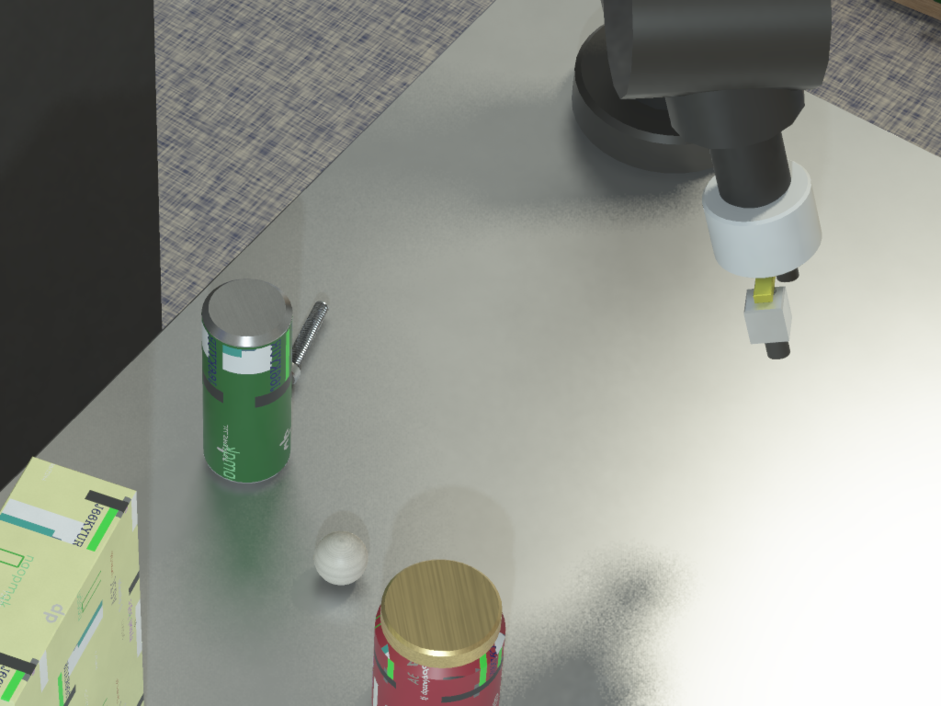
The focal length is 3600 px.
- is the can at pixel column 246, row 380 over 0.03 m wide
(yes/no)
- yes
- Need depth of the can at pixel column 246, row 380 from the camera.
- That's 2.10 m.
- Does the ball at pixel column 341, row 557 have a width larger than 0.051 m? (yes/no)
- no
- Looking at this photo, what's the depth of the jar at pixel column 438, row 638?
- The camera is 1.99 m from the jar at pixel column 438, row 638.
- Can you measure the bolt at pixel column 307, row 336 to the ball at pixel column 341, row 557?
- Roughly 0.19 m.
